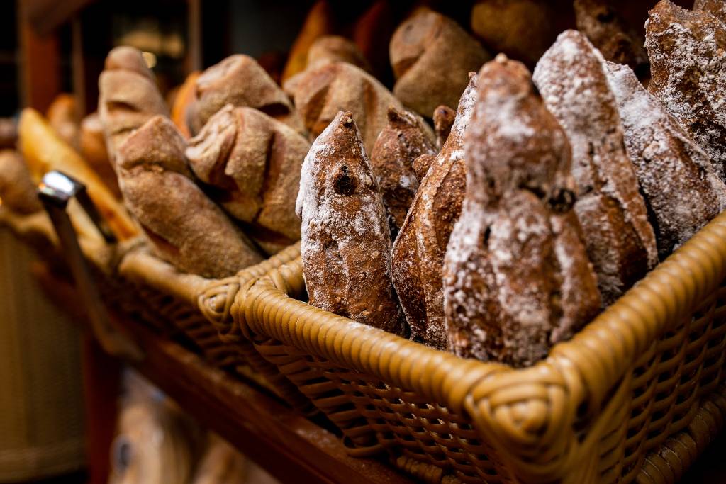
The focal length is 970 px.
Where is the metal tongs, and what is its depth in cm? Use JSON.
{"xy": [77, 262], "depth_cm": 100.2}
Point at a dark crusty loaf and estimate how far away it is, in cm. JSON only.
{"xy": [515, 231], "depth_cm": 55.0}
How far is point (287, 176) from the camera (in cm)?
84.8
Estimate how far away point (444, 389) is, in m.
0.546
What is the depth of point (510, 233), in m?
0.550
